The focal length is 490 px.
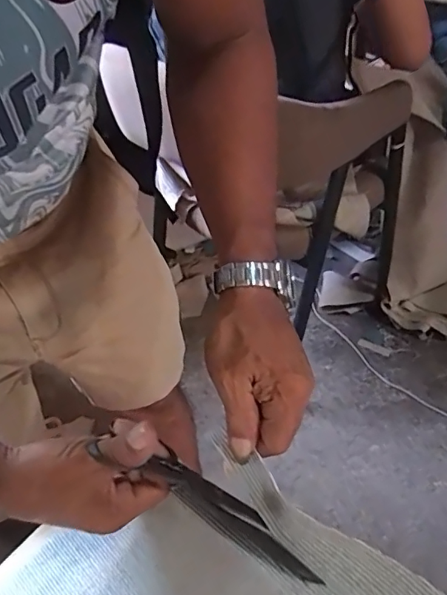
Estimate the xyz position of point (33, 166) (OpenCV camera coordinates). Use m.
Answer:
(-0.136, -0.094, 0.369)

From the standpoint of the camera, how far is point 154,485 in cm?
36.1

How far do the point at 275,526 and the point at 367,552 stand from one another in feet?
0.214

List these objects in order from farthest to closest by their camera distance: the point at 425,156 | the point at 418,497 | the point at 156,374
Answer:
1. the point at 425,156
2. the point at 418,497
3. the point at 156,374

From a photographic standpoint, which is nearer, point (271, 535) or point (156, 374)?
point (271, 535)

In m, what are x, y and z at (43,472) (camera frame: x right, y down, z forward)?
(-0.121, 0.119, 0.328)

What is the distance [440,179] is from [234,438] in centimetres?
112.1

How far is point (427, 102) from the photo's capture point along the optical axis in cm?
117.7

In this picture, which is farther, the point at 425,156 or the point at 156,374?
the point at 425,156

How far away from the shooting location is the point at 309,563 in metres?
0.312

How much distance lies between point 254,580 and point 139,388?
1.296 feet

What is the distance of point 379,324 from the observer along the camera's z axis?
4.577 feet

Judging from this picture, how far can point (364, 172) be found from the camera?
3.635 ft

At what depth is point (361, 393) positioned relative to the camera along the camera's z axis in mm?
1225

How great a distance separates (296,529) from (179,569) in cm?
10.9

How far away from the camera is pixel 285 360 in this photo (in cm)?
34.5

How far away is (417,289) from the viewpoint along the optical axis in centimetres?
133.1

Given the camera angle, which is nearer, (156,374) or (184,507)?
(184,507)

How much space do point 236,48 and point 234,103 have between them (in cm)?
3.6

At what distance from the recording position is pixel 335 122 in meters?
0.842

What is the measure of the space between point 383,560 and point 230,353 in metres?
0.168

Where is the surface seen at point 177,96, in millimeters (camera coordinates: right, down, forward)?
(-36, -163, 412)

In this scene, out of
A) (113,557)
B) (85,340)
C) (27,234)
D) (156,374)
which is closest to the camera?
(113,557)
